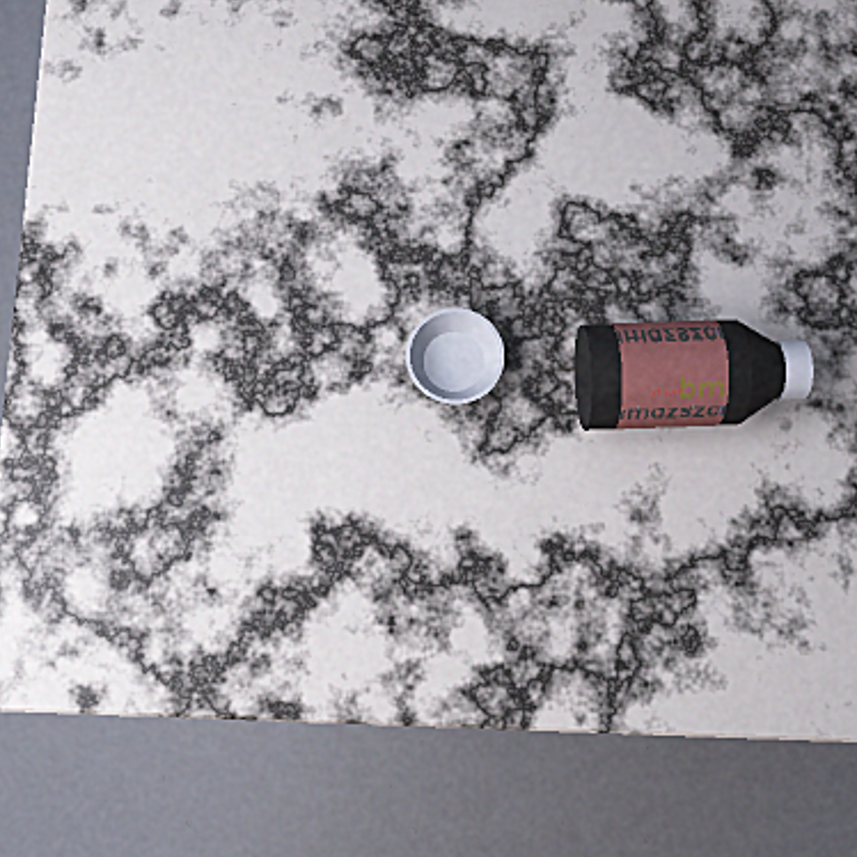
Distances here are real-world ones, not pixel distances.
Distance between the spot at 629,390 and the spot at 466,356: 9 cm
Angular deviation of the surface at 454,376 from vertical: 89°
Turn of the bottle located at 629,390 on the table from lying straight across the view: 2°
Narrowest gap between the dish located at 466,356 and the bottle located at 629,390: 4 cm
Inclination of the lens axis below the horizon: 80°
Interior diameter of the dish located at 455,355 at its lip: 5 cm
